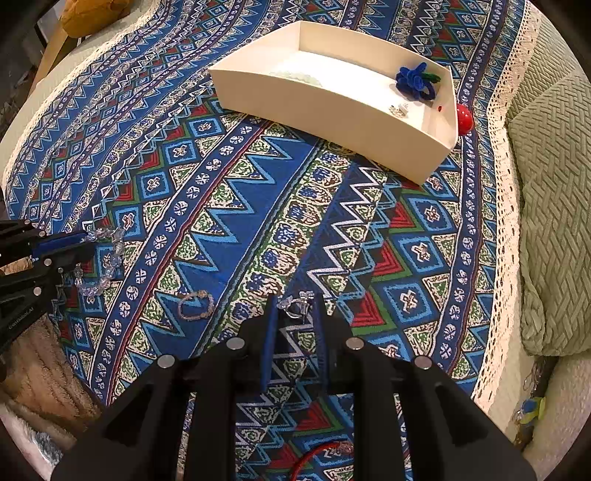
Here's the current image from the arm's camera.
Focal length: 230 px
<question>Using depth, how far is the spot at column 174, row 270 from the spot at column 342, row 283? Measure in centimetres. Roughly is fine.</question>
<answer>11</answer>
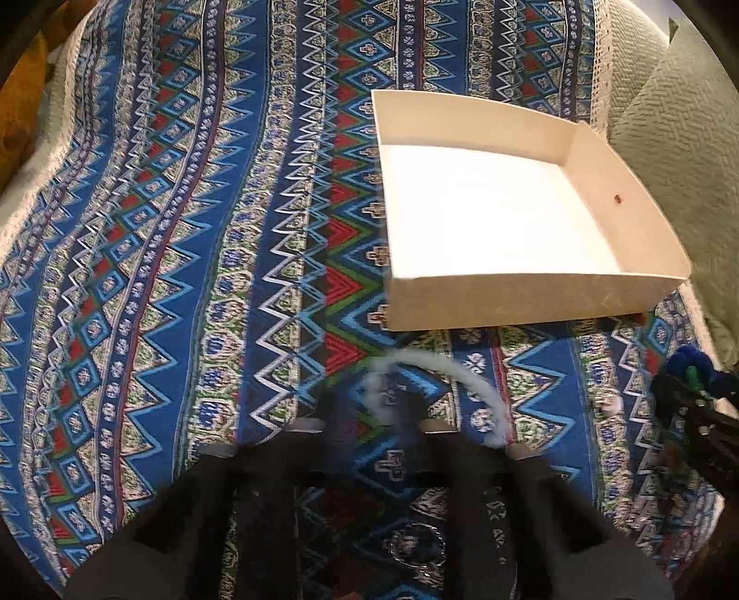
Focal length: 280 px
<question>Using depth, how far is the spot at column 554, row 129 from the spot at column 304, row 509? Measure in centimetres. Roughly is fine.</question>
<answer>33</answer>
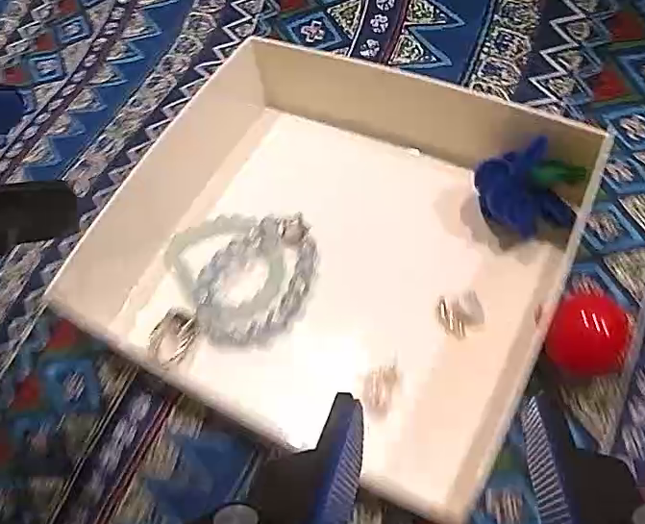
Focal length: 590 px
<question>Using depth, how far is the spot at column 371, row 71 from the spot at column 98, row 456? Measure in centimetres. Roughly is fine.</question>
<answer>23</answer>
